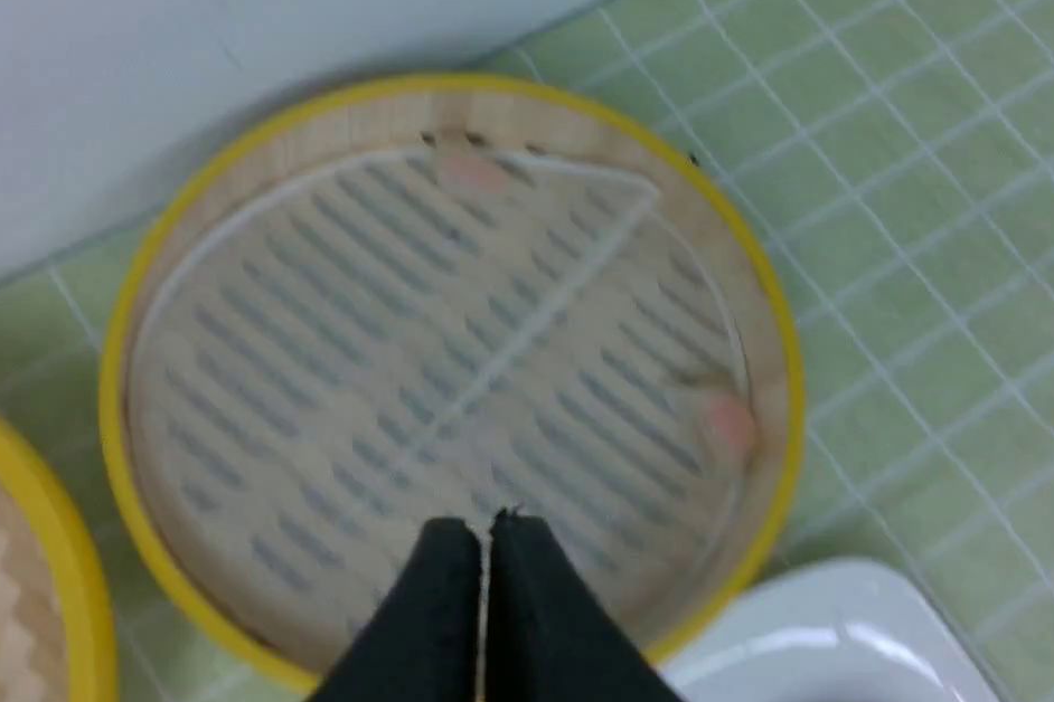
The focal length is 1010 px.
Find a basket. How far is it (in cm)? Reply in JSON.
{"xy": [118, 385], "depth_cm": 35.7}
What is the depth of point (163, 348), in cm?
37.9
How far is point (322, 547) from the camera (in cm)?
36.8
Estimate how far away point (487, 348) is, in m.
0.406
